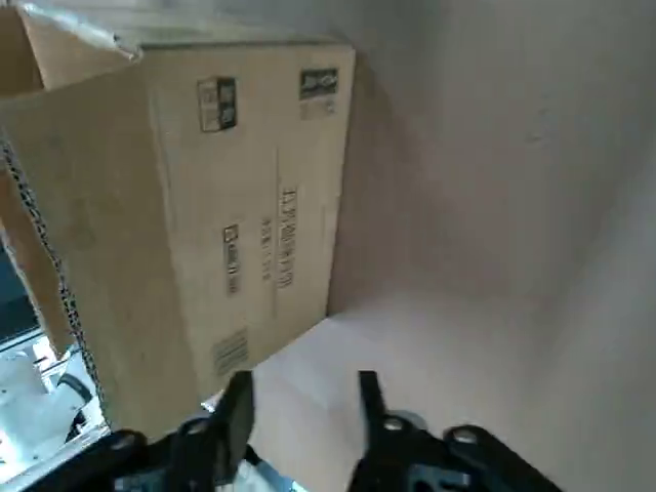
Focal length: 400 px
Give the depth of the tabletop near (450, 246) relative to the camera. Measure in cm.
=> 36.4 centimeters, roughly.
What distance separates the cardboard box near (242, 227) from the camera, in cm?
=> Depth: 34.2 centimeters.
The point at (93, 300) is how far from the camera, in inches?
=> 10.2 inches or so.
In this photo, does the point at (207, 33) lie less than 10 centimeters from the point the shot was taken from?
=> no
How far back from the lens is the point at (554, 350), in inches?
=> 12.9 inches, roughly.
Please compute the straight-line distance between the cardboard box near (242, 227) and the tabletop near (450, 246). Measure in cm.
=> roughly 18.8 centimeters
